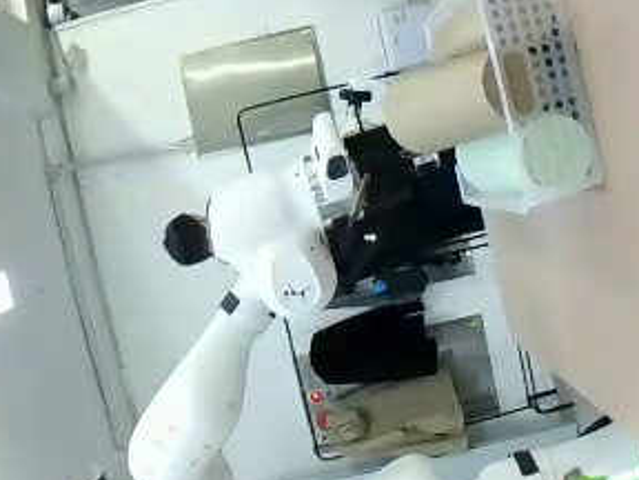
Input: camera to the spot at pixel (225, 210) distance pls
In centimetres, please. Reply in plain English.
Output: Roughly 88.5 centimeters from the viewpoint.
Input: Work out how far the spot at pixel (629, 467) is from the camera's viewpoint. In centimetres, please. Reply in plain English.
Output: 102.5 centimeters or so.
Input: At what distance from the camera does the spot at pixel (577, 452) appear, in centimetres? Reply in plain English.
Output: The spot at pixel (577, 452) sits about 107.0 centimeters away.
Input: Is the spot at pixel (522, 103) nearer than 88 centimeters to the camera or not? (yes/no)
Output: yes
